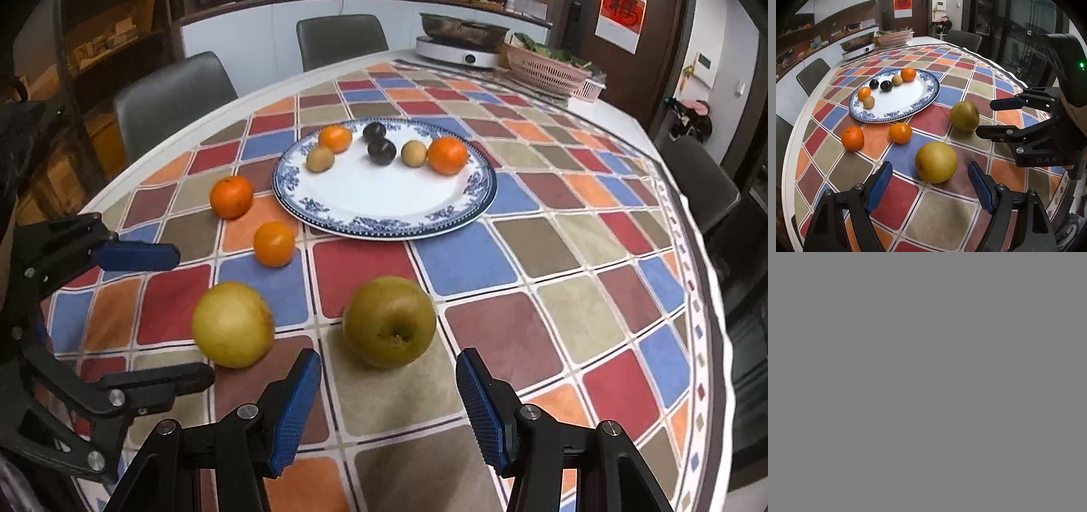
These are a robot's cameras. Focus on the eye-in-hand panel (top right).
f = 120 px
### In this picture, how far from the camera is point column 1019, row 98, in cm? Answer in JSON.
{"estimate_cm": 12.7}

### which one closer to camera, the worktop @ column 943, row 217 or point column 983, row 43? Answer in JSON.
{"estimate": "worktop @ column 943, row 217"}

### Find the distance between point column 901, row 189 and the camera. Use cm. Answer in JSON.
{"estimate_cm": 13.7}

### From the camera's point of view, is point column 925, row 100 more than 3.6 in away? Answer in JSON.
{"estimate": true}

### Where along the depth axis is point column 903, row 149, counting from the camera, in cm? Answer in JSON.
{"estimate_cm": 17.2}

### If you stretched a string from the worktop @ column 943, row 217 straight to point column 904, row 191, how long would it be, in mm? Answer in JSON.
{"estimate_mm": 58}

